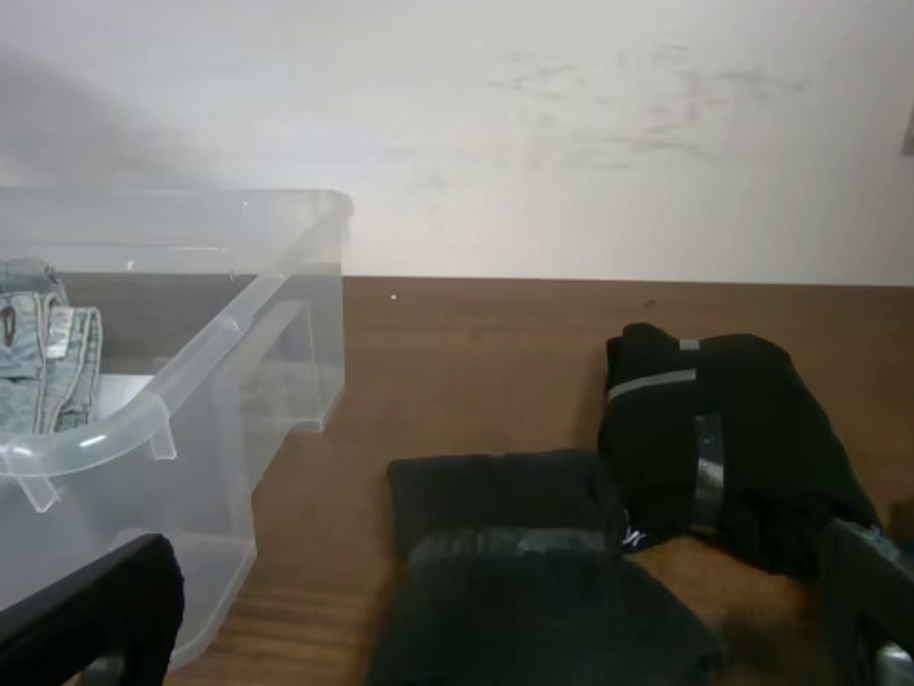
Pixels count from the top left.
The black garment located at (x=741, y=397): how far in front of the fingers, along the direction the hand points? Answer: 23.0 centimeters
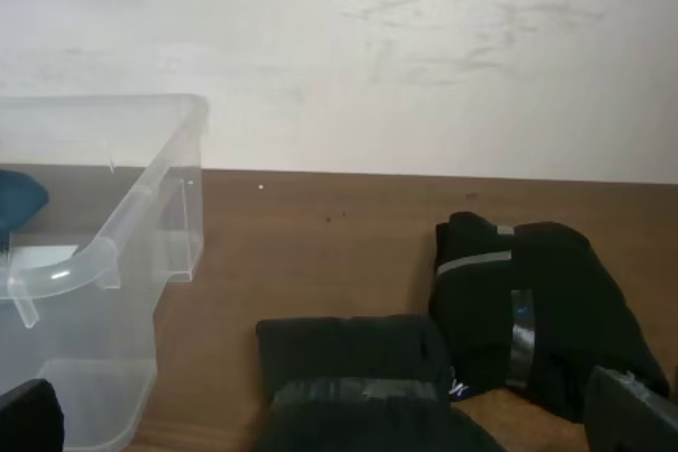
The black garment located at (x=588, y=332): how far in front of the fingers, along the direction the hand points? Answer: 17.0 centimeters
